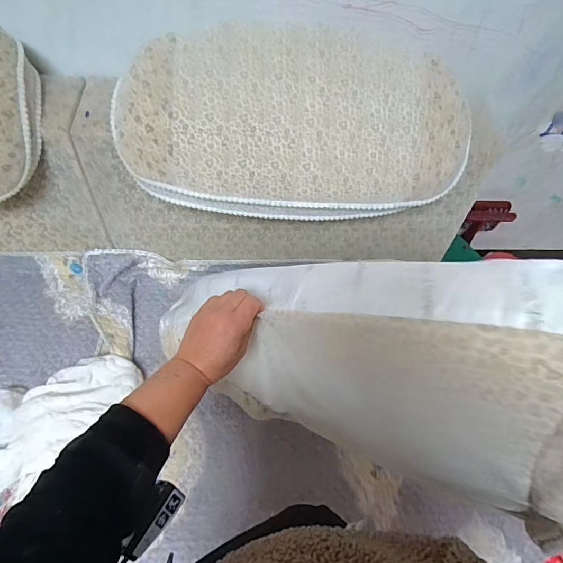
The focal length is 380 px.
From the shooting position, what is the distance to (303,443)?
0.884m

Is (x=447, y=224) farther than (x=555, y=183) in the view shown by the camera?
No

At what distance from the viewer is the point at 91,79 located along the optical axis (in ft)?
2.904

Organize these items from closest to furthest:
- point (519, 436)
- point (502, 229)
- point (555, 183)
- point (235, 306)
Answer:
point (519, 436)
point (235, 306)
point (555, 183)
point (502, 229)

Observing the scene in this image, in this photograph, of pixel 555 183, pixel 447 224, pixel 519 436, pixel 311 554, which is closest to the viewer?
pixel 311 554

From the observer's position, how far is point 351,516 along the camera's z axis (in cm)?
81.3

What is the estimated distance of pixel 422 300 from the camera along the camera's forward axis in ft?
1.141

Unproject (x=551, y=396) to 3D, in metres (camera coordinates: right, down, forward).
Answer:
(0.194, 0.083, 0.277)

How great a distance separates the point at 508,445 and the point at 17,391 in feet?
3.197

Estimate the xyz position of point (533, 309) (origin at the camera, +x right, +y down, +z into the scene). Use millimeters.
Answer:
(188, 21, 286)

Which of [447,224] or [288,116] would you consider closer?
[288,116]

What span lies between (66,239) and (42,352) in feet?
0.988

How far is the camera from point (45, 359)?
0.944 m

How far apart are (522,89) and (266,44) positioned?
0.659 m

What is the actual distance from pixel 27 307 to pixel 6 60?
1.935ft

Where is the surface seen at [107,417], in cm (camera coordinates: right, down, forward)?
(-17.7, 13.8, 39.1)

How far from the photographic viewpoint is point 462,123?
29.86 inches

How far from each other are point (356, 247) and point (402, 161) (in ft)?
1.247

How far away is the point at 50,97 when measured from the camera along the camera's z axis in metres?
0.831

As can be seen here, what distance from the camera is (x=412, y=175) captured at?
766 millimetres

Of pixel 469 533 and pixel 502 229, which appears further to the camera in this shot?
pixel 502 229

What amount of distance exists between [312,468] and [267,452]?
10.8 centimetres

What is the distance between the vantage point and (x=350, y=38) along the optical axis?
29.13 inches
